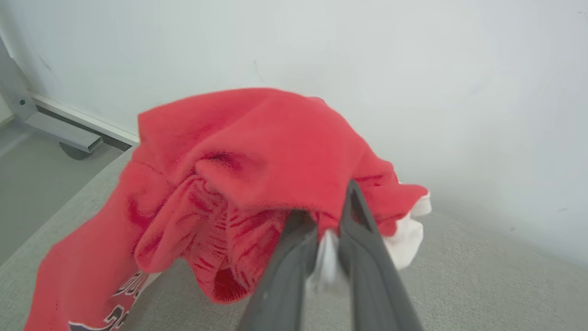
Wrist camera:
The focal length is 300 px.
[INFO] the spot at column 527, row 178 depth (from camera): 41.8 centimetres
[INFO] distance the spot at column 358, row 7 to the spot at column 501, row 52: 18.1 centimetres
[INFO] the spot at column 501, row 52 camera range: 31.6 centimetres
